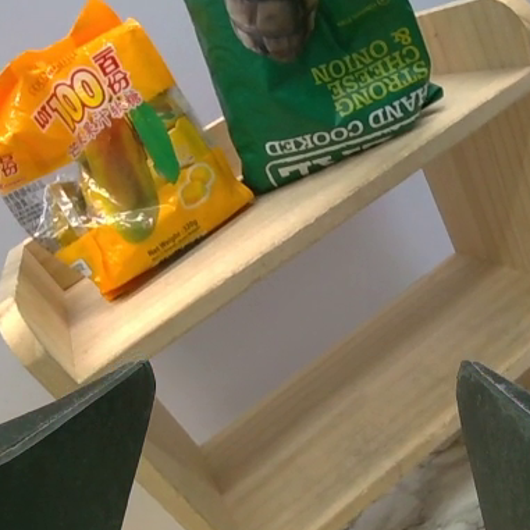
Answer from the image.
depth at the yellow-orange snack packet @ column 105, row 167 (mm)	366
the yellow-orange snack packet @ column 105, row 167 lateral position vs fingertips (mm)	left 143
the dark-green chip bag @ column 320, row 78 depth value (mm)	367
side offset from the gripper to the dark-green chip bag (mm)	right 3
